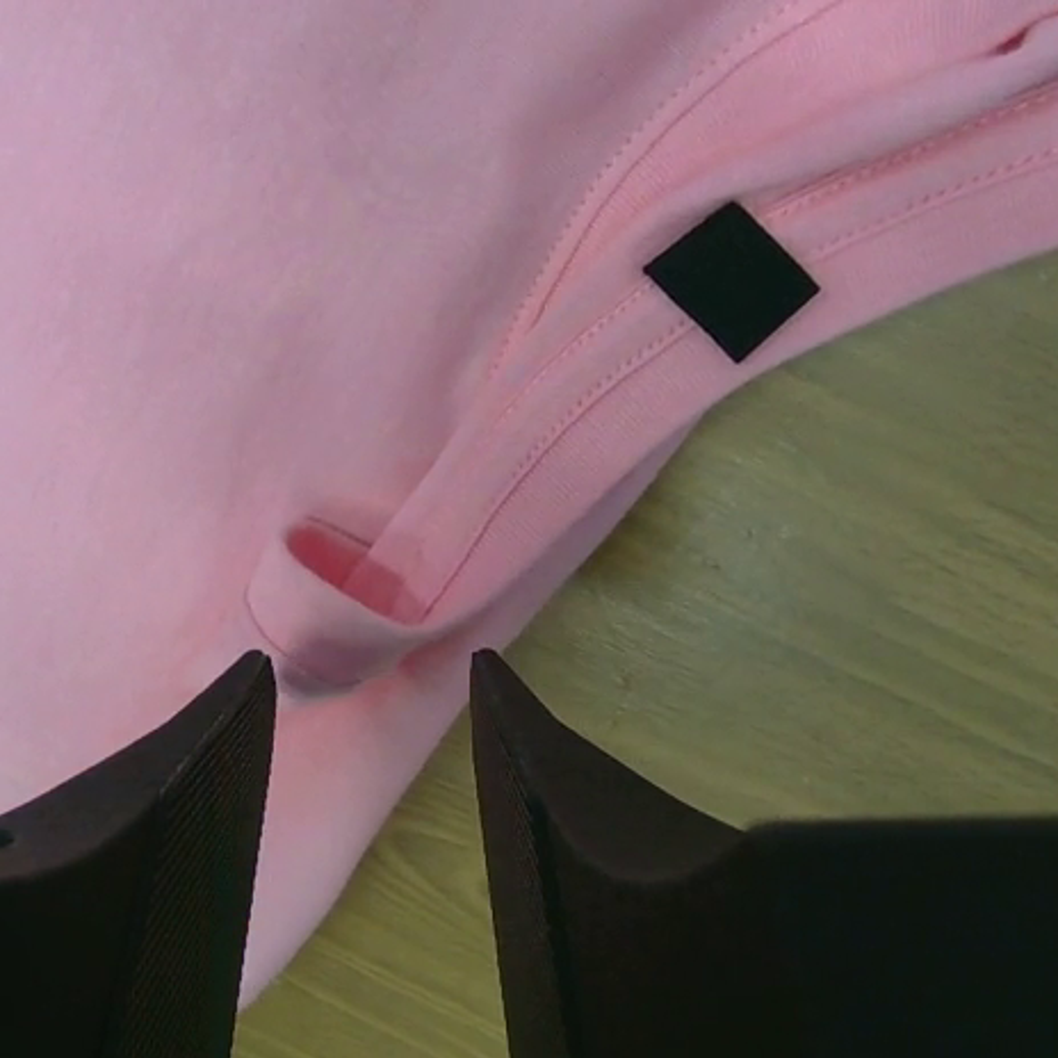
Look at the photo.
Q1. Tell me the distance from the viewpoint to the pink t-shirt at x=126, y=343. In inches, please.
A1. 6.7 inches

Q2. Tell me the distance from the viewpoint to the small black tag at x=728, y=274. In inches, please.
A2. 5.4 inches

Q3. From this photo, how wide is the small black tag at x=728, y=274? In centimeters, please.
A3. 2.0 centimeters

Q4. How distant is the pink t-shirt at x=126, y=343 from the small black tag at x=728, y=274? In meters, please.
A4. 0.107 meters

